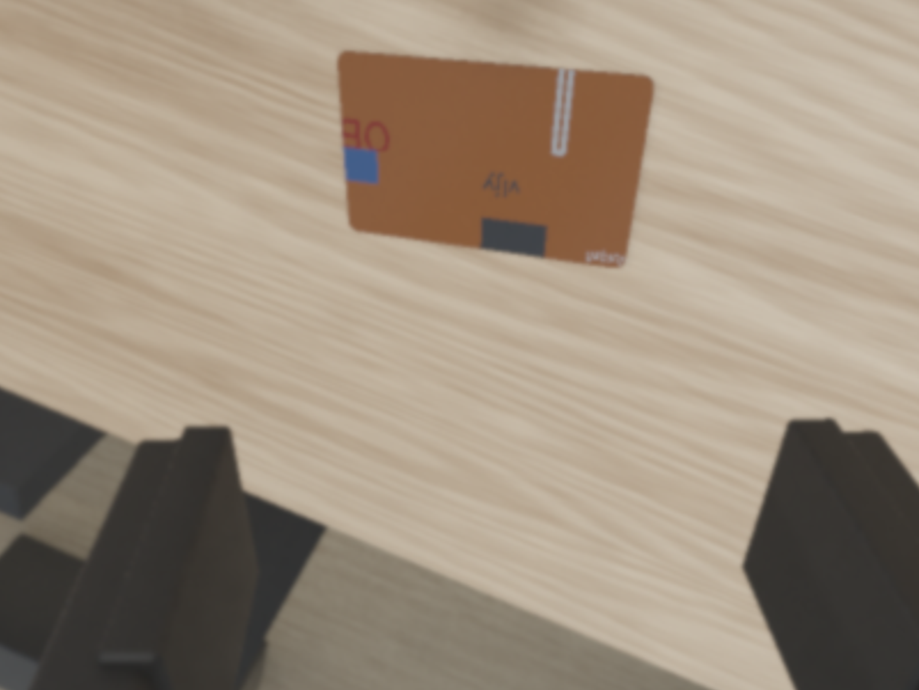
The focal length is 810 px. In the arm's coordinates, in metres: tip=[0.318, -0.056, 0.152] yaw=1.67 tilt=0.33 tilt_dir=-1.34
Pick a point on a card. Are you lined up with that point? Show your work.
Card: at (493, 154)
Going straight down, the gripper lands at: (633, 127)
Gap right in the picture ≈ -0.036 m
Gap up in the picture ≈ -0.011 m
Picture right, in the arm's axes = (cos(yaw), sin(yaw)) = (cos(1.67), sin(1.67)) = (-0.099, 0.995)
Picture up, in the arm's axes = (-sin(yaw), cos(yaw)) = (-0.995, -0.099)
Move = gap right × picture right + gap up × picture up = -0.036 × (-0.099, 0.995) + (-0.011) × (-0.995, -0.099) = (0.015, -0.035) m
Goal = tip + move = (0.318, -0.056) + (0.015, -0.035) = (0.333, -0.091) m
Length of the move = √(0.015² + (-0.035)²) = 0.038 m
Lined up (within 0.02 m)? 0.038 ≥ 0.02, so no
